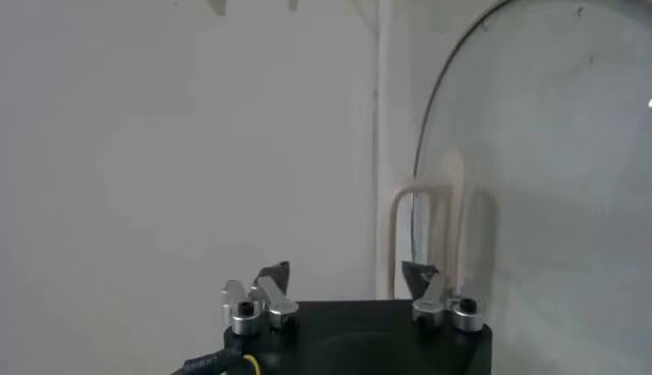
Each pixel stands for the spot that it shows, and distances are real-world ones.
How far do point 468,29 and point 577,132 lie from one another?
125 mm

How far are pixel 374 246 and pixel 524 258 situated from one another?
15.86 inches

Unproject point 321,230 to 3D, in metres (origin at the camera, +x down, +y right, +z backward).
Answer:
(0.068, -0.013, -0.572)

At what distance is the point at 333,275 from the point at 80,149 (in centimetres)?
45.5

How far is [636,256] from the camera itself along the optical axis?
0.399 ft

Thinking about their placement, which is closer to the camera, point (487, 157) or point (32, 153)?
point (487, 157)

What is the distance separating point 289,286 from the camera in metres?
0.58

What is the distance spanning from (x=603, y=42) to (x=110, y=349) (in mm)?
736

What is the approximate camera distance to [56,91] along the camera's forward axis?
0.50 metres

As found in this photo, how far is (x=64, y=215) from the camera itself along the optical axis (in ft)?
1.75

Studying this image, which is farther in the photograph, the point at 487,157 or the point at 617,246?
the point at 487,157

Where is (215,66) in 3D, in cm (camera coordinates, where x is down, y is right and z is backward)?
(-19.6, -18.0, -52.7)

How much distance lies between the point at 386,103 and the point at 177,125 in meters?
0.33

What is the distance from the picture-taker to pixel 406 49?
0.38 m

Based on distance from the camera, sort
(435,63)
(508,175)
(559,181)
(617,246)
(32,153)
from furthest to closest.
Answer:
(32,153)
(435,63)
(508,175)
(559,181)
(617,246)

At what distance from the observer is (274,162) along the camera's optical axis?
1.814 feet

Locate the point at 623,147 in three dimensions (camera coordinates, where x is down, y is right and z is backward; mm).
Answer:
(-16, 112, -125)

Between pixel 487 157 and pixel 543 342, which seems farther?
pixel 487 157

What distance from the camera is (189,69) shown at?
524 mm

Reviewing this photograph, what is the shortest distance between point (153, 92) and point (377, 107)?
14.01 inches

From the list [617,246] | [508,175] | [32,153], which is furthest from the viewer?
[32,153]

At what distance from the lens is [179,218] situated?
0.56 meters

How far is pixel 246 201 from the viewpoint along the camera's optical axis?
21.99 inches
